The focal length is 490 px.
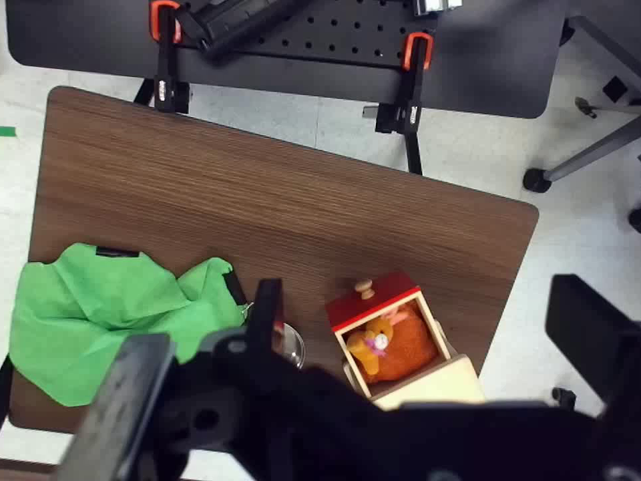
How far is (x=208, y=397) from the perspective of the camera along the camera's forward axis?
10.9cm

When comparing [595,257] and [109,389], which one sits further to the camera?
[595,257]

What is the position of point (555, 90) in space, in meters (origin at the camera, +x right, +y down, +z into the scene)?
(0.613, -0.391, 1.259)

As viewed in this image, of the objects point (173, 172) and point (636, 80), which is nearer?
point (173, 172)

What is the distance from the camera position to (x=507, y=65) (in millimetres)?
570

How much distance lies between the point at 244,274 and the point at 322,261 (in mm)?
104

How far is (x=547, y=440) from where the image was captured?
0.09m

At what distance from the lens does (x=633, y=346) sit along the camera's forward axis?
4.88 inches

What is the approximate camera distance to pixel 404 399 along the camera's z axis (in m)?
0.54

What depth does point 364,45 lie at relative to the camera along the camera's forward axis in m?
0.54

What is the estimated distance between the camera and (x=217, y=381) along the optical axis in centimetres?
11.1

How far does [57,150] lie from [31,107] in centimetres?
71.3

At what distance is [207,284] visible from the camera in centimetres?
62.2

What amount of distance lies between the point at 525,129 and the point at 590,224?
358mm

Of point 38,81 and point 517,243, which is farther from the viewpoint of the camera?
point 38,81

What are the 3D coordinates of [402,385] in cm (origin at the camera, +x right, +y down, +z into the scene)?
(9.2, 16.1, 54.0)

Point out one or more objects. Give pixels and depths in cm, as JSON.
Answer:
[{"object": "brown table", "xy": [255, 207], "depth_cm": 61.6}, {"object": "round wooden knob", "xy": [364, 286], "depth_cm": 63.6}, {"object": "crumpled green cloth", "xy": [108, 320], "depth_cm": 62.7}]

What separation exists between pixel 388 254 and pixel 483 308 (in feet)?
0.54
